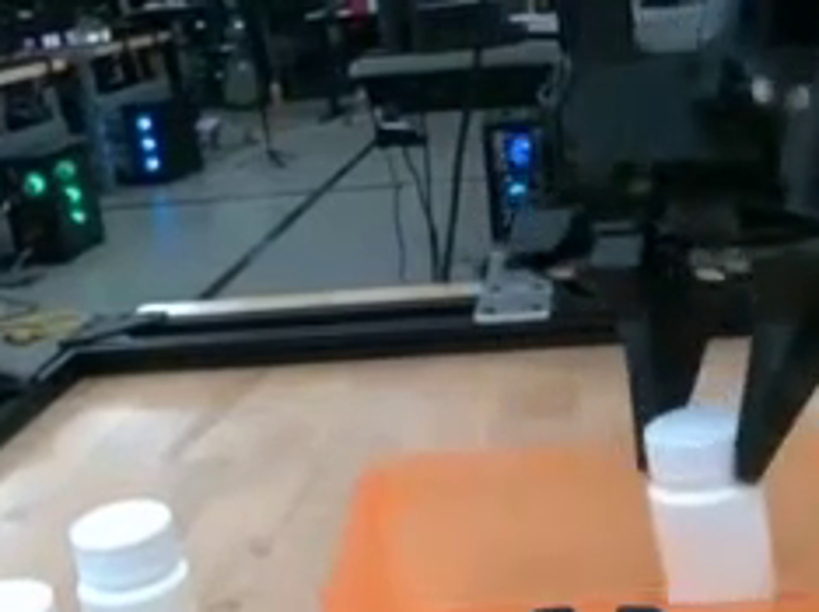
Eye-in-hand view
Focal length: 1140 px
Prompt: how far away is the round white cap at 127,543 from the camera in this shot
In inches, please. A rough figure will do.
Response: 15 inches

